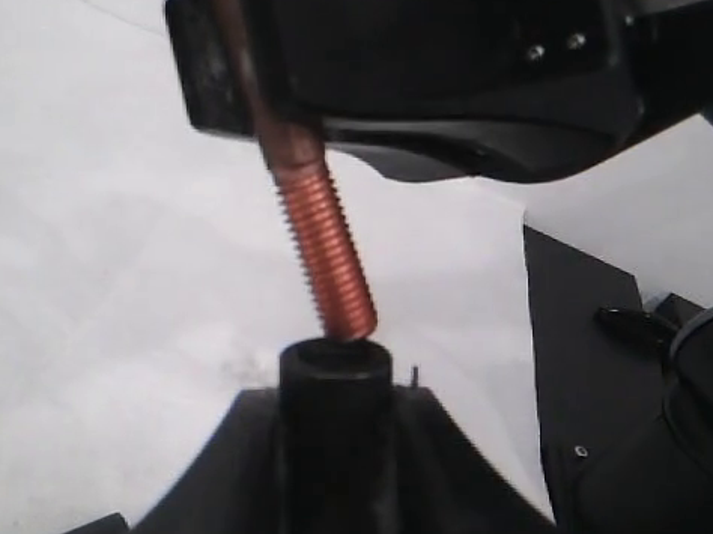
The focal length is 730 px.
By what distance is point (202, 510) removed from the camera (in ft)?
0.263

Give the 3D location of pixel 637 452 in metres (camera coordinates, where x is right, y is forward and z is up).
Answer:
(0.166, 0.457, -0.110)

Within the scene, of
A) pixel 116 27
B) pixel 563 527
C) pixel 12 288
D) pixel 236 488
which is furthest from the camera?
pixel 116 27

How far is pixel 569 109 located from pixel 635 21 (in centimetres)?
2.4

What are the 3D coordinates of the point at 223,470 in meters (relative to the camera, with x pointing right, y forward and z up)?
(-0.016, 0.089, -0.024)

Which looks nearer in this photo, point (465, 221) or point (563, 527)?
point (563, 527)

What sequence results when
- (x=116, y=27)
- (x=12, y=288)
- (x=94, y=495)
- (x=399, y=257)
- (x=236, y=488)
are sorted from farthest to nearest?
(x=116, y=27) > (x=399, y=257) > (x=12, y=288) > (x=94, y=495) > (x=236, y=488)

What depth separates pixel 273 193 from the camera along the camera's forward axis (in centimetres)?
59.4

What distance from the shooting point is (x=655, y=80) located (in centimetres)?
14.3

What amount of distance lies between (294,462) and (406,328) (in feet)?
1.441

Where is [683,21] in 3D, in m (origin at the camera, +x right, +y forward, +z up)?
(0.059, 0.136, 0.044)

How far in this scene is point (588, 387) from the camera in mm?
593

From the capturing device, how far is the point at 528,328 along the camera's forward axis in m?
0.612

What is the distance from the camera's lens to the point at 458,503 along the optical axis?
8.3 centimetres

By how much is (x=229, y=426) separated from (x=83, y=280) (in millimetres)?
370

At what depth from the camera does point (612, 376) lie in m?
0.618

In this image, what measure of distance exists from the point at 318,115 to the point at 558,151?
5.6cm

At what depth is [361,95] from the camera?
10.6 centimetres

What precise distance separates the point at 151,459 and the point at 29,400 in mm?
68

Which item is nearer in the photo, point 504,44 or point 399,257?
point 504,44

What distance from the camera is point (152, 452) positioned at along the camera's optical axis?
375mm

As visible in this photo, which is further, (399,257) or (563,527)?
(399,257)

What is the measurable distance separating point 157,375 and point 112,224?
12.7 centimetres
